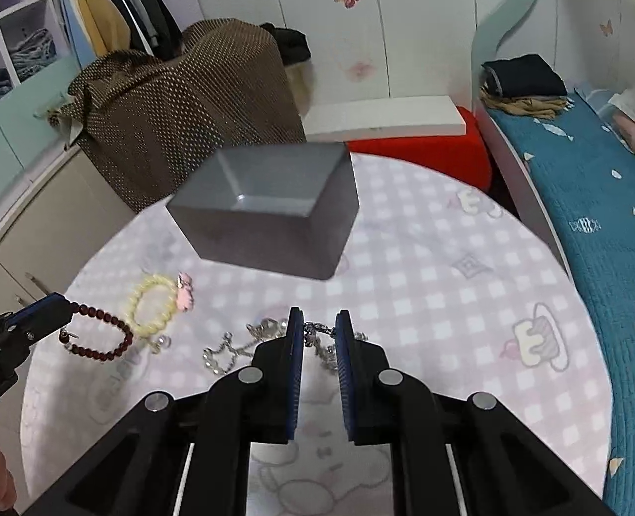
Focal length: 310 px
[request] Let me know how far beyond the point at x=364, y=171 the red stool located at x=417, y=153 sits along the viewing direction. [cm] Just the number.
[reply] 68.9
[request] camera to the point at x=167, y=105 distance pls
[cm] Just the number.
[reply] 56.2
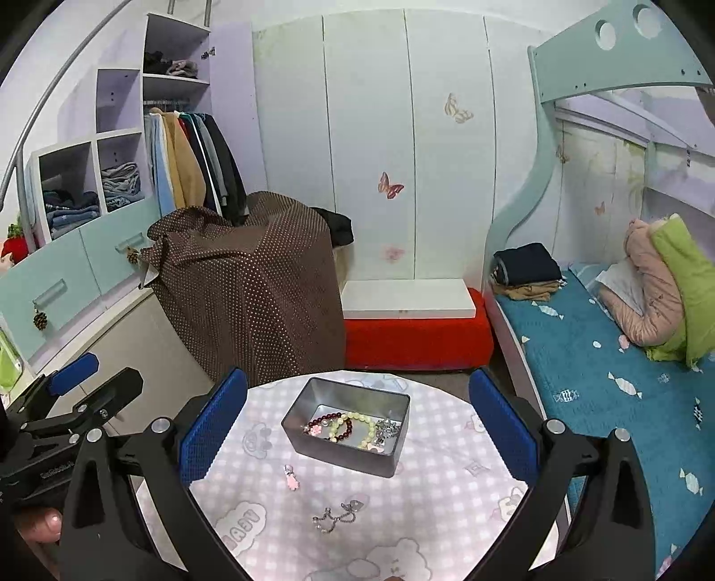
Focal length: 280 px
[request] Let me know how far beyond the heart located at x=338, y=513 the point at x=149, y=229 sits along the viewing direction. [cm] Just the number.
[reply] 53.1
[request] camera to the grey metal box located at x=346, y=453 distance pls
[cm] Just the number.
[reply] 28.2
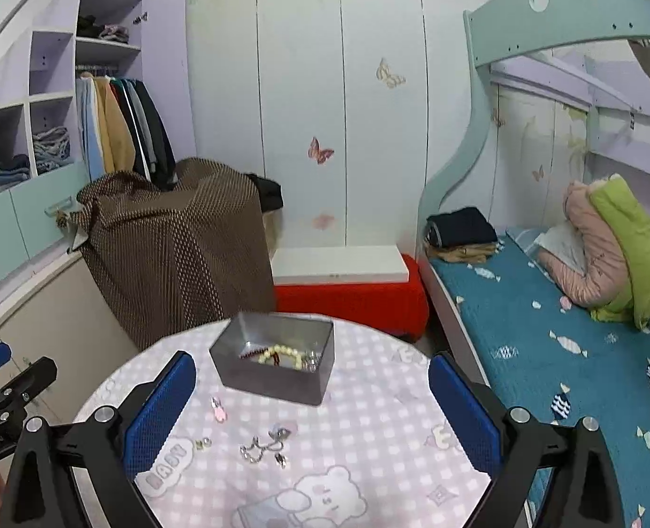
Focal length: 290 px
[request] Let me know how far beyond the point at x=305, y=499 the point at x=155, y=48 sits along the viewing direction. [cm] Just the number.
[reply] 73.8
[request] camera to the tiny earring located at x=202, y=444 distance pls
[cm] Just the number.
[reply] 27.5
